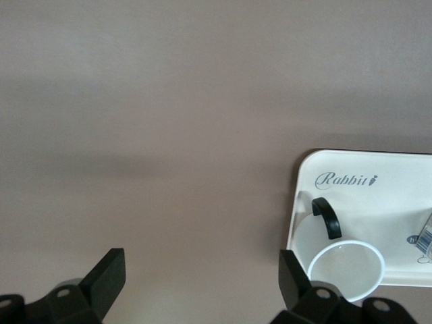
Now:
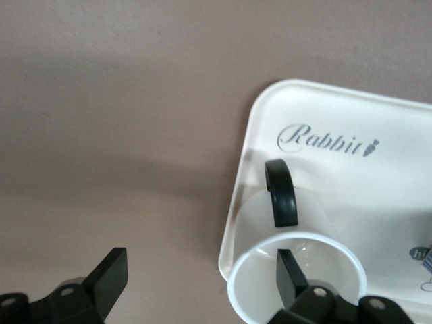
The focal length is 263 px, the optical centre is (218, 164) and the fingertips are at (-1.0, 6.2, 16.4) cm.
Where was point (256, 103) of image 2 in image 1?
[302, 166]
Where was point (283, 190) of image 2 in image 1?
[330, 217]
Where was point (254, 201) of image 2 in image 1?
[306, 223]
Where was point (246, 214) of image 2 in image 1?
[304, 232]
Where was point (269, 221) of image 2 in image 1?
[324, 236]
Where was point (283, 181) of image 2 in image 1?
[329, 212]
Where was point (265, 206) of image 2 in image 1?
[318, 227]
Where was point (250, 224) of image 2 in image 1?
[310, 238]
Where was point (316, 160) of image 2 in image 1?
[340, 191]
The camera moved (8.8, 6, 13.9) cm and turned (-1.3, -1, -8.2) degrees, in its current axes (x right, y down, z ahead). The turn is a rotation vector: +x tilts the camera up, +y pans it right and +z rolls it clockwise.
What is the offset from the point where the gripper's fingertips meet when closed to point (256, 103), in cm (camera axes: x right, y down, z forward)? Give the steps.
Same point in image 1: (302, 166)
Lens distortion: small
Corrected for the turn = (302, 166) rotated by (1.3, 1, 8.2) degrees = (306, 172)
Shift in y = 172 − 103 = 69 px
Pixels from centre = 172 − 164 = 8 px
Depth = (focal length × move down − pixels from centre × move ahead) / shift = (263 × 6 − 8 × 13.9) / 69 = (1578 − 111.2) / 69 = 1466.8 / 69 = 21.3 cm
Right of the camera = (x − centre x) × depth / focal length = (256 − 218) × 21.3 / 263 = 3.1 cm
Down from the camera = (y − centre y) × depth / focal length = (103 − 164) × 21.3 / 263 = -4.9 cm
Offset = (right, down, depth) − fingertips = (3.1, -4.9, 21.3) − (-1.0, 6.2, 16.4) = (4.1, -11.1, 4.9) cm
Between the fingers? no
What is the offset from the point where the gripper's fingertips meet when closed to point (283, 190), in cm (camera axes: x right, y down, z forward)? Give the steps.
Same point in image 1: (330, 217)
Lens distortion: small
Corrected for the turn = (330, 217) rotated by (1.3, 1, 8.2) degrees = (327, 227)
Shift in x = 327 − 283 = 44 px
Pixels from centre = 327 − 218 = 109 px
Depth = (focal length × move right − pixels from centre × move ahead) / shift = (263 × 8.8 − 109 × 13.9) / 44 = (2314.4 − 1515.1) / 44 = 799.3 / 44 = 18.2 cm
Right of the camera = (x − centre x) × depth / focal length = (283 − 218) × 18.2 / 263 = 4.5 cm
Down from the camera = (y − centre y) × depth / focal length = (190 − 164) × 18.2 / 263 = 1.8 cm
Offset = (right, down, depth) − fingertips = (4.5, 1.8, 18.2) − (-1.0, 6.2, 16.4) = (5.5, -4.4, 1.8) cm
Between the fingers? no
